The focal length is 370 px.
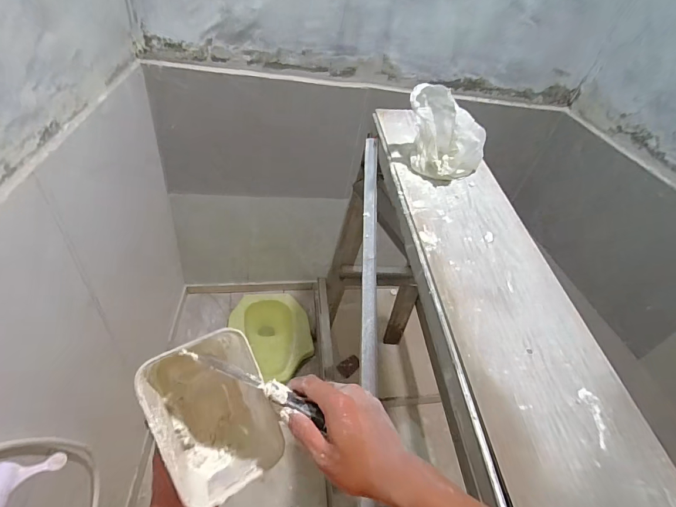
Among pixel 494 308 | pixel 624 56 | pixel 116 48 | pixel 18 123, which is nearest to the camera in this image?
pixel 494 308

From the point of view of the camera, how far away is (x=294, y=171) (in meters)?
1.479

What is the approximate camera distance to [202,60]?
1.125 metres

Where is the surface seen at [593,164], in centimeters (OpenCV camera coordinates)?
(98.9, -34.4, 141.6)

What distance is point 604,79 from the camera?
52.63 inches

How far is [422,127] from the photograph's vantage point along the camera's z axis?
0.697 m

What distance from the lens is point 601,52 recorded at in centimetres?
134.0

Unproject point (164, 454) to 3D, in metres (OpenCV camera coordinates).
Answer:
(-0.179, 0.208, 0.378)

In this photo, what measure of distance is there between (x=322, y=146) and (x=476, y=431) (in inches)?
46.80

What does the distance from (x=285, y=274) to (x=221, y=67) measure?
0.931 meters

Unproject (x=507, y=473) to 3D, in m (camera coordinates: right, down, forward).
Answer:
(0.177, 0.230, 0.382)

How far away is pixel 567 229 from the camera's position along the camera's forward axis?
154.1 centimetres

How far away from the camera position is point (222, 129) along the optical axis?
4.340 ft

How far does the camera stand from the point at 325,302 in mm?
1261

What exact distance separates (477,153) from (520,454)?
1.726 feet

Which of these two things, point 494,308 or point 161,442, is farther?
point 494,308

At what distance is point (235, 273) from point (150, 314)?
417 mm

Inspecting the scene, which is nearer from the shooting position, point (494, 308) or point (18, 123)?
point (494, 308)

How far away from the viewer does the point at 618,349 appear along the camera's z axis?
1276mm

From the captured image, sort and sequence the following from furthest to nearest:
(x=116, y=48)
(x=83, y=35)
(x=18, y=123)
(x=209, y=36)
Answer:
1. (x=209, y=36)
2. (x=116, y=48)
3. (x=83, y=35)
4. (x=18, y=123)

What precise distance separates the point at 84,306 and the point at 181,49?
0.780 meters

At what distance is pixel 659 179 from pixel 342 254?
1.047 m

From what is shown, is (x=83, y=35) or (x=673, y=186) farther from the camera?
(x=673, y=186)
